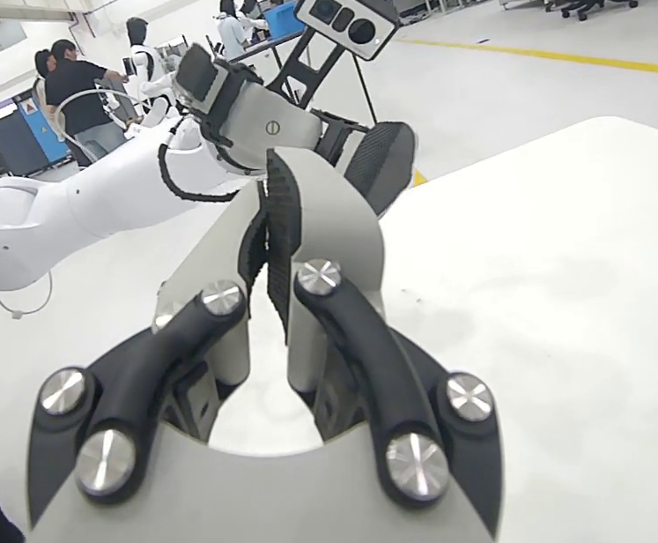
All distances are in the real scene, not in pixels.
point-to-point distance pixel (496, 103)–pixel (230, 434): 3.1 m.
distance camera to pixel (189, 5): 5.6 m.
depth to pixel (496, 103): 3.0 m.
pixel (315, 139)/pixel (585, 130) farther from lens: Pixel (585, 130).
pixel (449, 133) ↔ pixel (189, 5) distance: 5.1 m.
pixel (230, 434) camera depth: 0.4 m.
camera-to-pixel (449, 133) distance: 2.8 m.
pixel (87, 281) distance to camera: 2.9 m.
